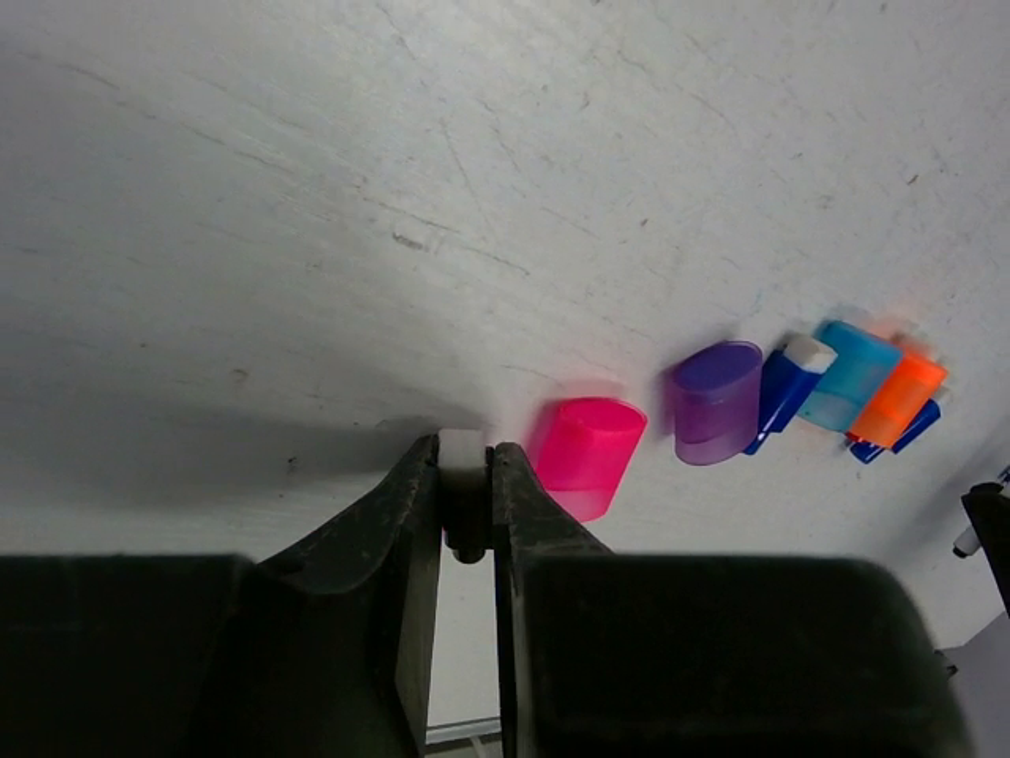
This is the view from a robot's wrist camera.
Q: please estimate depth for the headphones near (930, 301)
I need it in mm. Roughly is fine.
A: No headphones in this image
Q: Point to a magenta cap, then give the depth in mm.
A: (587, 455), 157 mm
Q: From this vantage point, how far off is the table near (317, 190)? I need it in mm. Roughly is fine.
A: ~103 mm
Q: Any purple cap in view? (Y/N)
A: Y
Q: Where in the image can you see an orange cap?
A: (895, 400)
